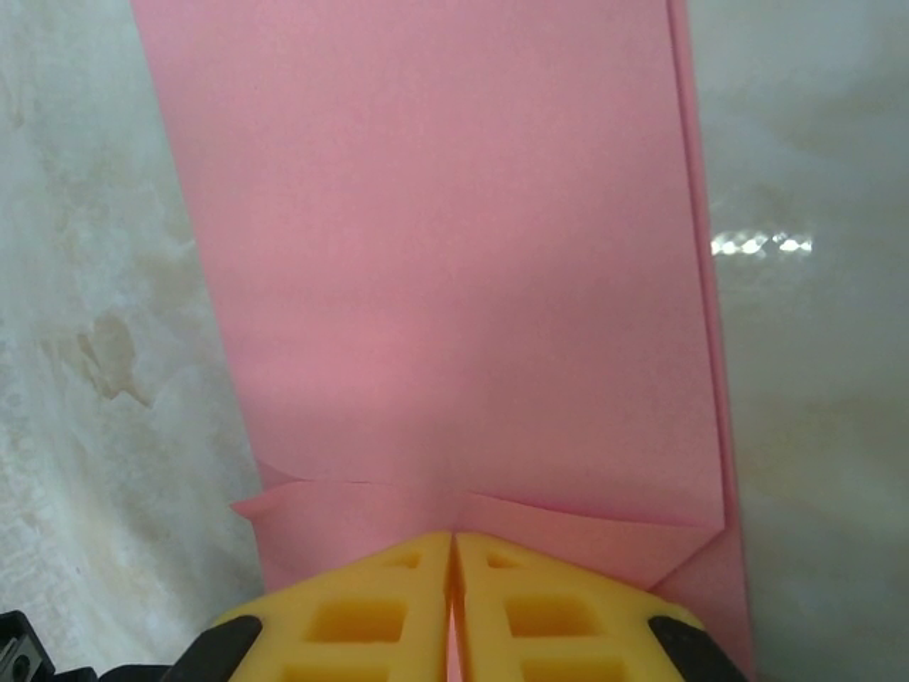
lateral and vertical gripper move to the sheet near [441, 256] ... left by 0.3 centimetres, up by 4.8 centimetres
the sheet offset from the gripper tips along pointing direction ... 1.2 centimetres
